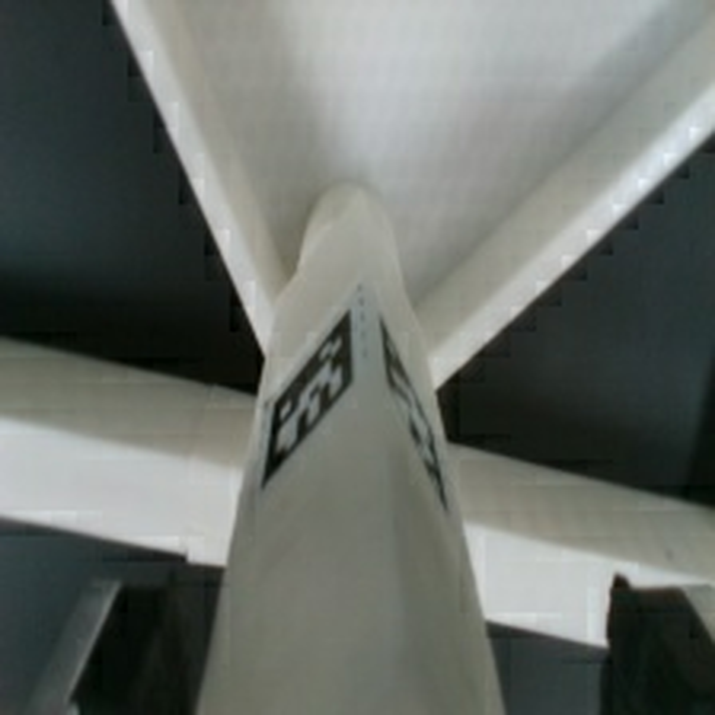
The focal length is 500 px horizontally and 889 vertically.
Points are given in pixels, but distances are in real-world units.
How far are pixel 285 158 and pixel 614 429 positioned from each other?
0.134 meters

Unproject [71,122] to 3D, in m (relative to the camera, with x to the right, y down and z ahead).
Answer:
(-0.092, -0.041, 0.159)

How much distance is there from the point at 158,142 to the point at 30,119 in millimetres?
39

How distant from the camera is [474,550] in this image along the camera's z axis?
0.551 ft

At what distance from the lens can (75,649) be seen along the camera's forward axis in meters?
0.072

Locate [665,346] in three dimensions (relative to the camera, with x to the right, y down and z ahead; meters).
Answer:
(0.111, -0.001, 0.185)

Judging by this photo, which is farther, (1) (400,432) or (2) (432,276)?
(2) (432,276)

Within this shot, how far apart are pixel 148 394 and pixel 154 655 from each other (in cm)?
10.5

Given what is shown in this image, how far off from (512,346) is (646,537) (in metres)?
0.062

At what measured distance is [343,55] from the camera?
156 millimetres

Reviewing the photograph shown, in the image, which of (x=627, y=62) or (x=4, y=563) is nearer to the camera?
(x=627, y=62)

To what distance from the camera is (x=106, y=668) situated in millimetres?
71

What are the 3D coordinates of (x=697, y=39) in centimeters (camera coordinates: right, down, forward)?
(10.5, -5.5, 15.8)

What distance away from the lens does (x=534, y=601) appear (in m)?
0.174

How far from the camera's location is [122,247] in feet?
0.554

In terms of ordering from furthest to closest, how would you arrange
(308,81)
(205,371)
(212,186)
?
(205,371) > (308,81) > (212,186)

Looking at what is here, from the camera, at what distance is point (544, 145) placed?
164 mm

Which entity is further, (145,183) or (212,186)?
(145,183)

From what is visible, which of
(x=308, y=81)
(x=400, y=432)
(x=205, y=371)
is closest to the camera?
(x=400, y=432)

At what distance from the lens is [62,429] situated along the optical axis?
15.3 cm

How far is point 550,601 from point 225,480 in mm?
112

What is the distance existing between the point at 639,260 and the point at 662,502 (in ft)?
0.190

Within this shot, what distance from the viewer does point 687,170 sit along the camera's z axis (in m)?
0.170
